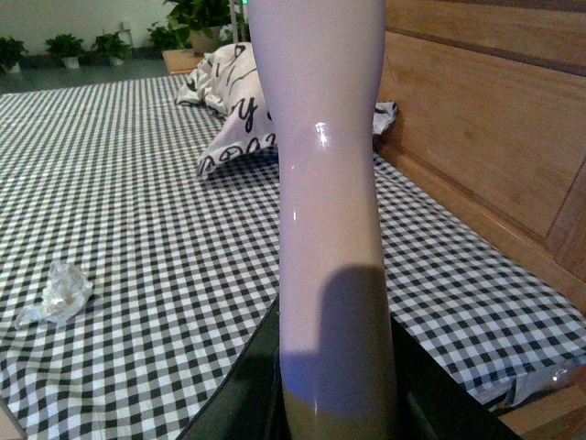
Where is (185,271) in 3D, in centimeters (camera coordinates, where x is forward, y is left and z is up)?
(51.5, 15.2, -6.7)

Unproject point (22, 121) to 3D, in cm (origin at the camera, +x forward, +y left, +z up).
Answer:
(102.9, 77.2, 29.4)

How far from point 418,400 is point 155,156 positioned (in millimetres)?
858

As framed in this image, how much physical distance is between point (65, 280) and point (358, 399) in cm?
51.5

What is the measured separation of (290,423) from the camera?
0.224 ft

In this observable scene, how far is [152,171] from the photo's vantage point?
77.0 cm

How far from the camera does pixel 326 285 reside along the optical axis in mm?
72

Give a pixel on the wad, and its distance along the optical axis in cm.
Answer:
(58, 292), 46.2 cm

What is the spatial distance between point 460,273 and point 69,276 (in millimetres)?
532

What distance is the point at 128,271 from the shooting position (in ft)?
1.70

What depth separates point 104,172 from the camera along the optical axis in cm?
77.4

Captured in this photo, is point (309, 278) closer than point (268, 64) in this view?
Yes

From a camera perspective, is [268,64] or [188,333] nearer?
[268,64]

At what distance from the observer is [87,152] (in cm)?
85.7

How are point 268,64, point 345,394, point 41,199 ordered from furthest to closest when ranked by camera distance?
point 41,199 → point 268,64 → point 345,394

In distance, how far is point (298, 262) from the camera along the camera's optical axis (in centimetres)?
7.7

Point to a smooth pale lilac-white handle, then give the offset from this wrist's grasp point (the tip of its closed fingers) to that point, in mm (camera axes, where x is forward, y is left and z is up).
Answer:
(330, 212), offset (-22, 0, 25)

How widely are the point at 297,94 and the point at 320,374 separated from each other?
0.07 m

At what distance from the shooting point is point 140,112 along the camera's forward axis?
1.09 m
